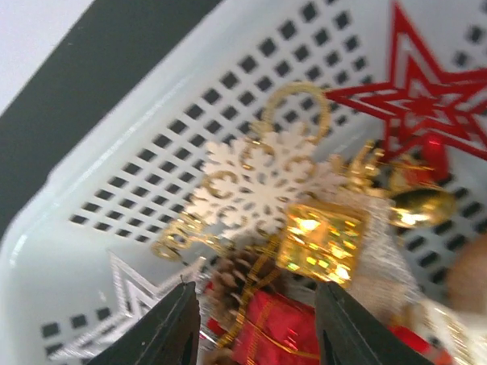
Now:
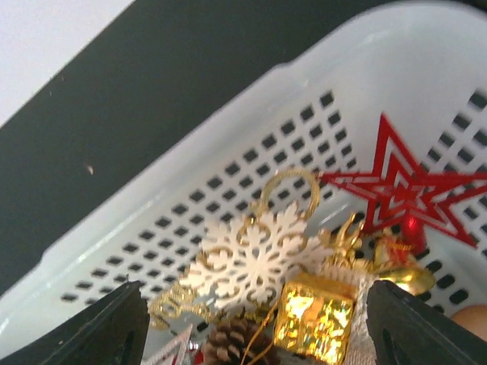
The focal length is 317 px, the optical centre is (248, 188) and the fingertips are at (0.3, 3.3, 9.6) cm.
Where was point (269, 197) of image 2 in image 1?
[274, 117]
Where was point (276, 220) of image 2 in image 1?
[281, 140]
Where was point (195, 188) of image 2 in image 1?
[190, 103]
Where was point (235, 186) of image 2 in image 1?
[235, 102]
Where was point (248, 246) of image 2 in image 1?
[253, 171]
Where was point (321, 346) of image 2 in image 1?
[327, 269]
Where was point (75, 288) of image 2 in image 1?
[82, 209]
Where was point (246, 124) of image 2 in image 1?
[240, 24]
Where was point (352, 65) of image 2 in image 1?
out of view
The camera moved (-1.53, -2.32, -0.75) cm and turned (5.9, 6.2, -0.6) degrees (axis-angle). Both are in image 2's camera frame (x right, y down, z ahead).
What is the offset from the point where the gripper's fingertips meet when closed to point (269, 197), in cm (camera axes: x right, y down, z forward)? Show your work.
In image 1: (274, 117)
Lens distortion: small
With the camera's turn undone = (274, 117) rotated by (-5.9, -6.2, 0.6) degrees = (240, 151)
Parallax in y = 151 - 197 = -46 px
Pixels from centre = 151 - 188 = -37 px
Depth = (focal length · move down - pixels from centre · move ahead) / parallax = (317 · (-2.32) - (-37) · (-0.75)) / (-46) = (-735.44 - 27.75) / (-46) = -763.19 / (-46) = 16.6 cm
Right of the camera = (x - centre x) · depth / focal length = (269 - 248) · 16.6 / 317 = 1.1 cm
Down from the camera = (y - centre y) · depth / focal length = (197 - 188) · 16.6 / 317 = 0.5 cm
Offset = (right, down, depth) - fingertips = (1.1, 0.5, 16.6) - (0.3, 3.3, 9.6) = (0.8, -2.8, 7.0) cm
Between the fingers? no
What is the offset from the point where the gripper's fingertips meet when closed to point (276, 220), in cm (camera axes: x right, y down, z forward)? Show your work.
In image 1: (281, 140)
Lens distortion: small
With the camera's turn undone = (281, 140) rotated by (-5.9, -6.2, 0.6) degrees = (247, 173)
Parallax in y = 173 - 220 = -47 px
Pixels from centre = 173 - 188 = -15 px
Depth = (focal length · move down - pixels from centre · move ahead) / parallax = (317 · (-2.32) - (-15) · (-0.75)) / (-47) = (-735.44 - 11.25) / (-47) = -746.69 / (-47) = 15.9 cm
Right of the camera = (x - centre x) · depth / focal length = (276 - 248) · 15.9 / 317 = 1.4 cm
Down from the camera = (y - centre y) · depth / focal length = (220 - 188) · 15.9 / 317 = 1.6 cm
Offset = (right, down, depth) - fingertips = (1.4, 1.6, 15.9) - (0.3, 3.3, 9.6) = (1.1, -1.7, 6.3) cm
Between the fingers? no
